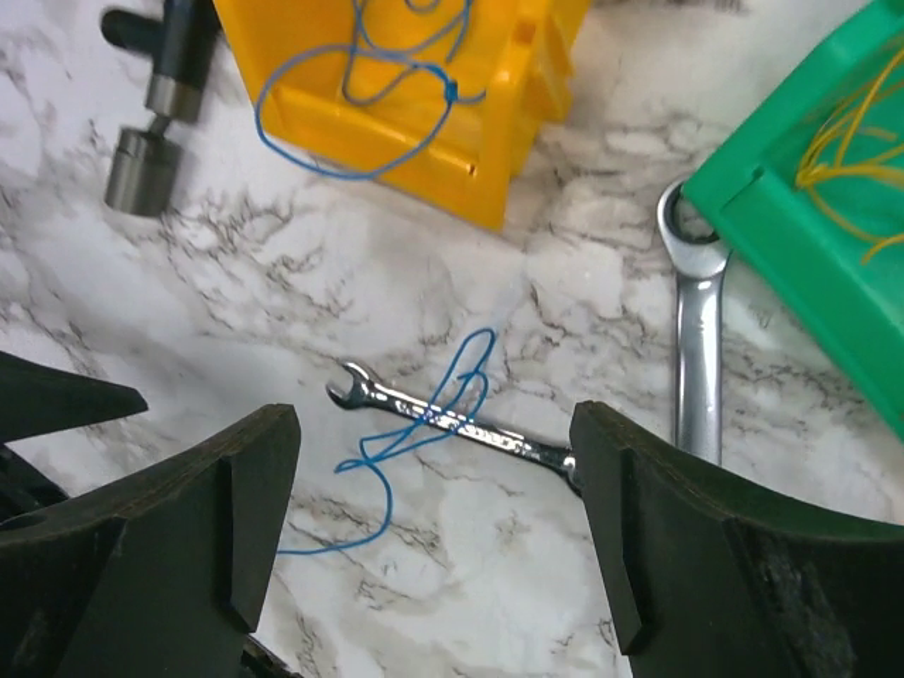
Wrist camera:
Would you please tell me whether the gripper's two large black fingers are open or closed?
Open
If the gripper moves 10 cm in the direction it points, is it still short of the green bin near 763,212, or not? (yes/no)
no
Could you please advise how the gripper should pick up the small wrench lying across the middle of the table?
Grasp across its narrow handle
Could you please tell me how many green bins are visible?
There is one green bin.
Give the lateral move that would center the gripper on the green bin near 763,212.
10.4 cm to the right
